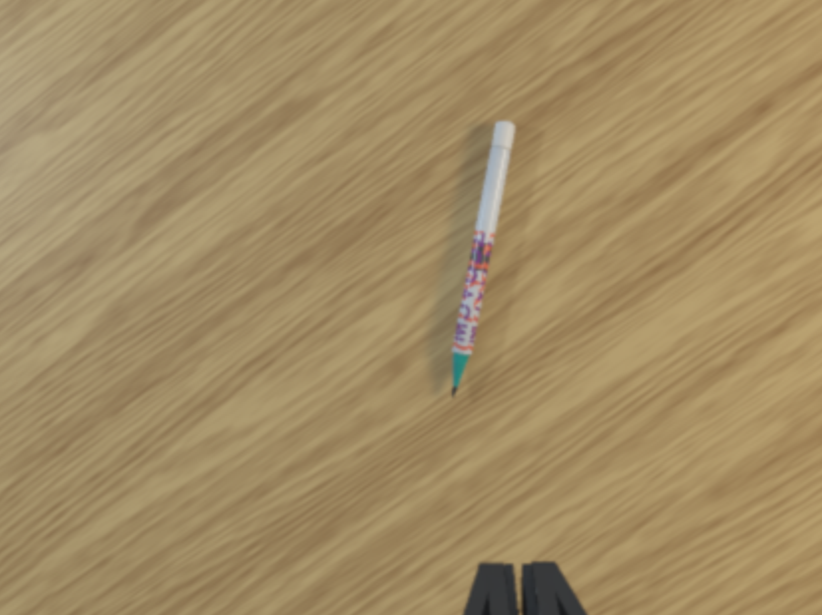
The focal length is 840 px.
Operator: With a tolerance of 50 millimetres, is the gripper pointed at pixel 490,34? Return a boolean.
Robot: True
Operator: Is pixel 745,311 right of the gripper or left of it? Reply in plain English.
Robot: Right!
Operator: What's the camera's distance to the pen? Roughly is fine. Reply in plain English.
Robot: It's roughly 325 millimetres from the lens.
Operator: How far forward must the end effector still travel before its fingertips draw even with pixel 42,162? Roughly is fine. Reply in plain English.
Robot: Estimated 272 millimetres.
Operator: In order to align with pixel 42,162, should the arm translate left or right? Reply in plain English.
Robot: Looks like left.
